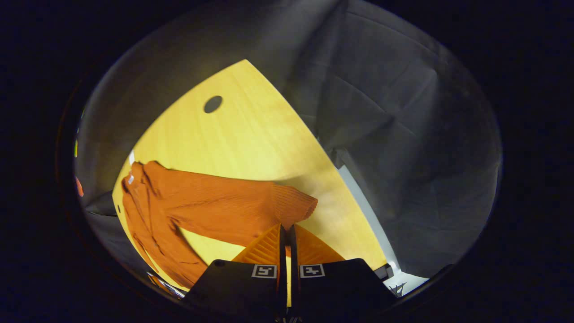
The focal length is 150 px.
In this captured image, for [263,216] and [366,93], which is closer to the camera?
[263,216]

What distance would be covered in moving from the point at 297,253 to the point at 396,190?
0.60 m

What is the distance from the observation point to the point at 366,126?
0.52 m

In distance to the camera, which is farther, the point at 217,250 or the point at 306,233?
the point at 217,250

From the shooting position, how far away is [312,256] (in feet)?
0.27

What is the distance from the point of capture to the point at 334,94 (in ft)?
1.73

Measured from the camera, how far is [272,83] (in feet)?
1.52

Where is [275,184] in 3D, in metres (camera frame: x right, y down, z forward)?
(-0.021, 0.034, 0.225)

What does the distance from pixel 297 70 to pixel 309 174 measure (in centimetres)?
49.3

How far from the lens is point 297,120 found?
249 mm

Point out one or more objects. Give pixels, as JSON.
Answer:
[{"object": "sleeve cuff", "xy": [293, 204]}]

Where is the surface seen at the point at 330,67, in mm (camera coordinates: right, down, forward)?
(167, -434, 424)

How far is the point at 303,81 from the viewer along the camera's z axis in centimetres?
52.3

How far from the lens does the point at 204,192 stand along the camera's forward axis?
0.24m

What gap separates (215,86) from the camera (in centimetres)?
29.8

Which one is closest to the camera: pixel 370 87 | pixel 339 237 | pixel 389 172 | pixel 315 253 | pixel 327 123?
pixel 315 253

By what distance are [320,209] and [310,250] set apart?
0.13 m

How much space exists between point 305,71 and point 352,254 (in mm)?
677
